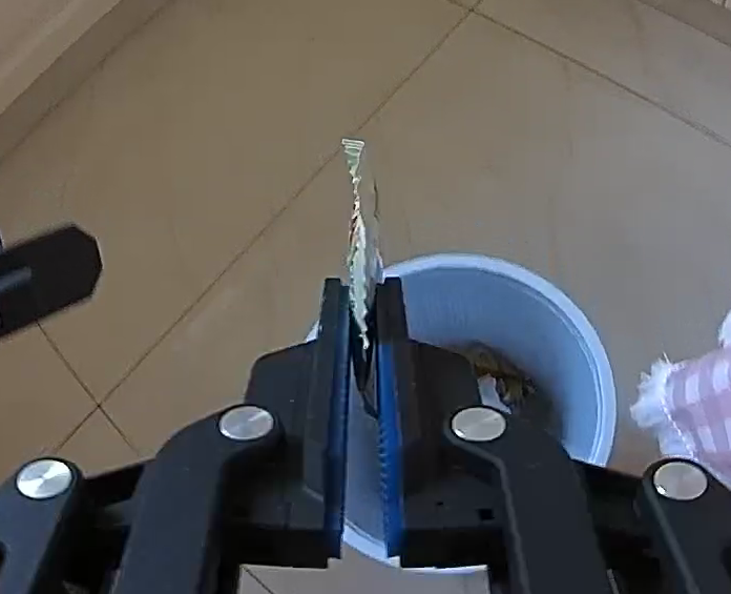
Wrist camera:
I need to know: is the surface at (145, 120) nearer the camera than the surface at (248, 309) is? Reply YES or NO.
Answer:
NO
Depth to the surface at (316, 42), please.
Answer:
approximately 94.4 centimetres
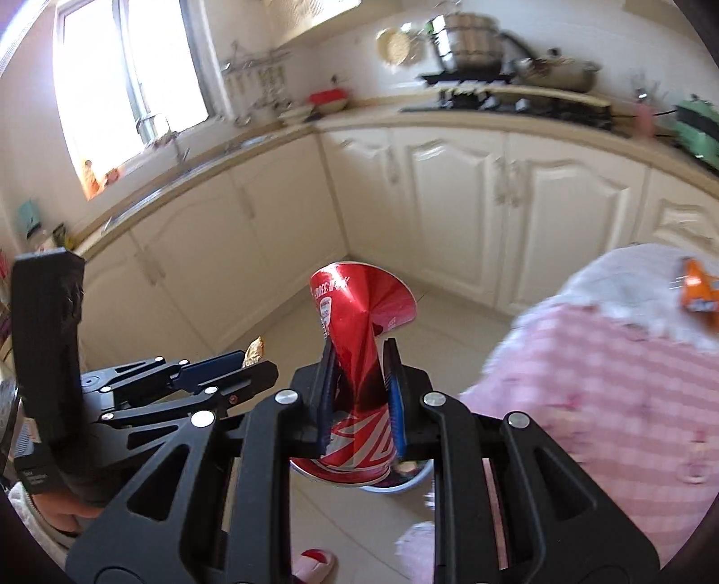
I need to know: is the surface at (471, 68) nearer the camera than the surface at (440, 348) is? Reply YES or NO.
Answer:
YES
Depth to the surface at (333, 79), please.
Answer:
approximately 149.2 centimetres
